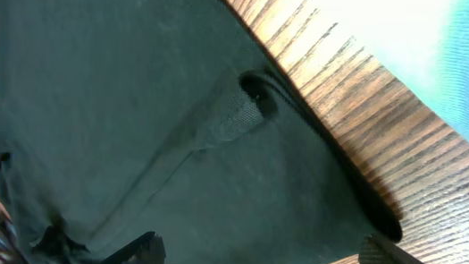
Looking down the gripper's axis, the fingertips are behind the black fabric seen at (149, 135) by 4.8 in.
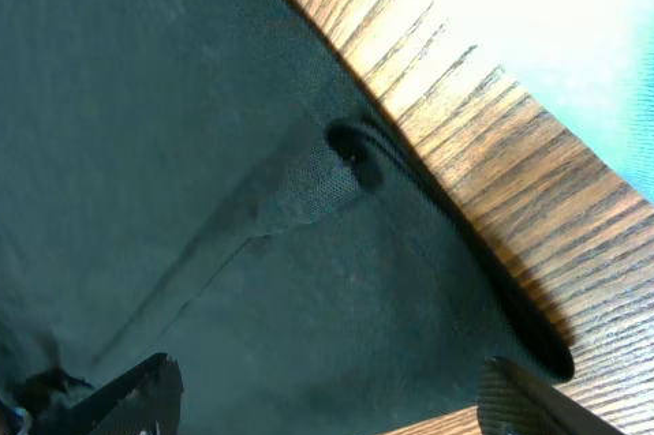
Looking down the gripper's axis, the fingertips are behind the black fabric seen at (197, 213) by 4.7 in.
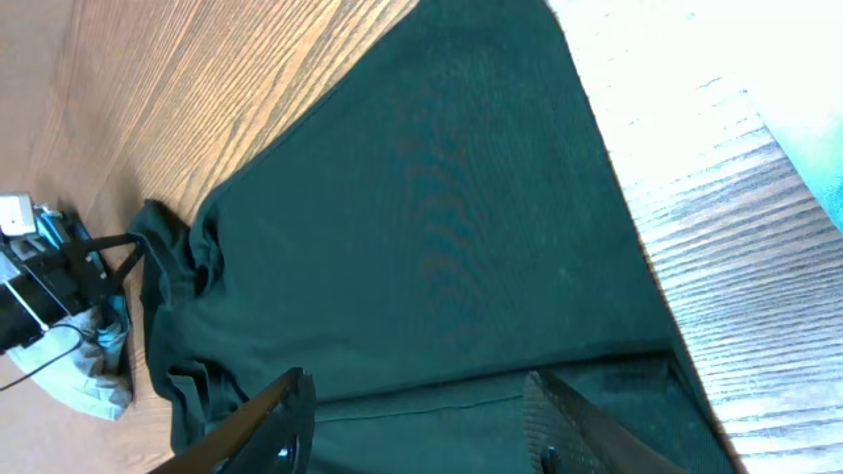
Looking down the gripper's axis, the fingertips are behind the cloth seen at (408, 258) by 7.0 in.
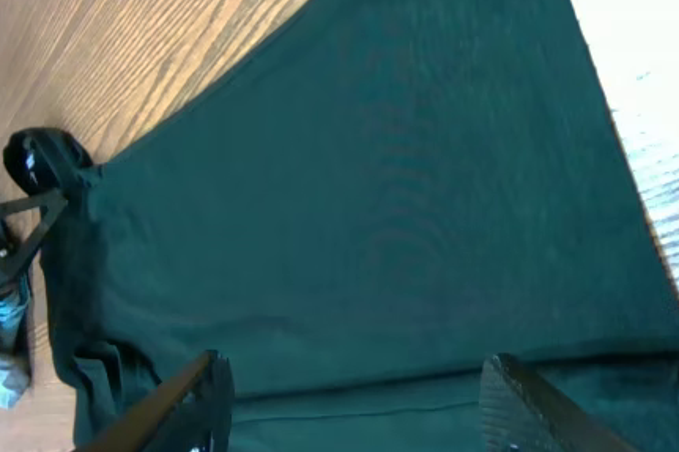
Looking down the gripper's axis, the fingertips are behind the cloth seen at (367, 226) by 6.9 in.
